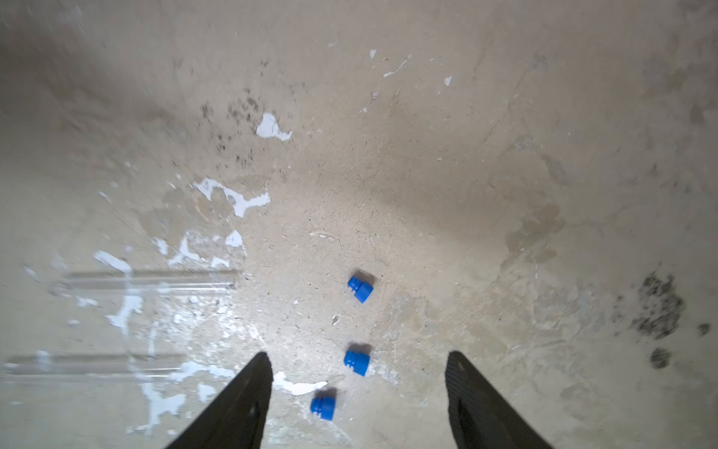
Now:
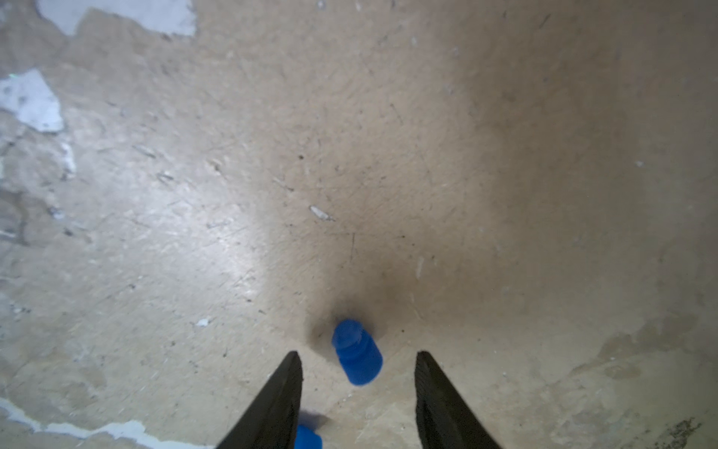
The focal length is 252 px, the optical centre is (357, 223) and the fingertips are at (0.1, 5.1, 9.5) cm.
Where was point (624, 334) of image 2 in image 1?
[513, 232]
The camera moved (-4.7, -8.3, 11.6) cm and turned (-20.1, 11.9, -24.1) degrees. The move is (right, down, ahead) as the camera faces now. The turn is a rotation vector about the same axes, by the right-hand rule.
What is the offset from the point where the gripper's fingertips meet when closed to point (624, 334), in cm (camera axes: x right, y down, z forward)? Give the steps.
In image 1: (513, 232)
Lens distortion: small
Without the rotation = (513, 232) rotated by (20.1, -11.9, 24.1) degrees = (452, 196)
Shift in x = 452 − 624 = -172 px
Pixels from centre = 452 − 357 = 95 px
Depth = (focal length × move right − pixels from centre × move ahead) / shift = (252 × (-4.7) − 95 × 11.6) / (-172) = (-1184.4 − 1102) / (-172) = -2286.4 / (-172) = 13.3 cm
Right of the camera ≈ 14.2 cm
Down from the camera ≈ 5.5 cm
From the fingertips = (right, down, depth) − fingertips = (14.2, 5.5, 13.3) − (0.1, 5.1, 9.5) = (14.1, 0.4, 3.8) cm
Between the fingers? no
